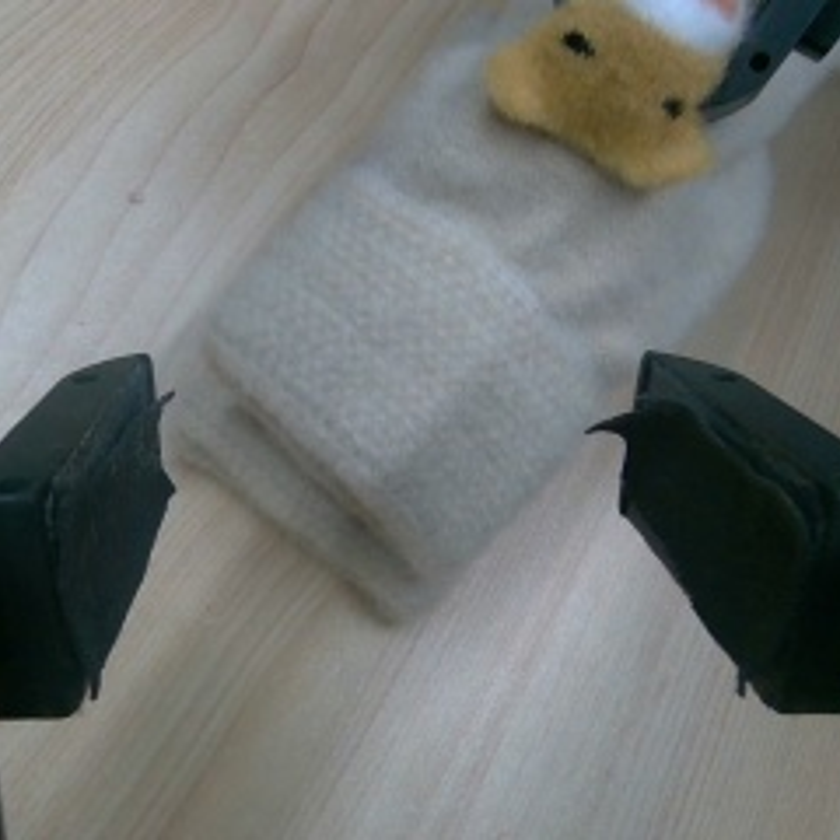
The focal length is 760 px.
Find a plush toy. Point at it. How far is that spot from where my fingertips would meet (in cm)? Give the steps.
Where the fingertips would meet: pixel (411, 433), depth ≈ 11.2 cm
Plush toy: pixel (603, 78), depth ≈ 12.7 cm
Ahead = object depth − fingertip depth = 12.7 − 11.2 = 1.5 cm
Right of the fingertips ≈ 3.4 cm
Down from the fingertips ≈ -5.9 cm
Straight-line distance = √(ahead² + right² + down²) = √(1.5² + 3.4² + (-5.9)²) = 7.0 cm
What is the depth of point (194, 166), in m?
0.215
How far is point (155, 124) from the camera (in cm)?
21.8
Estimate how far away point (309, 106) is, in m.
0.232
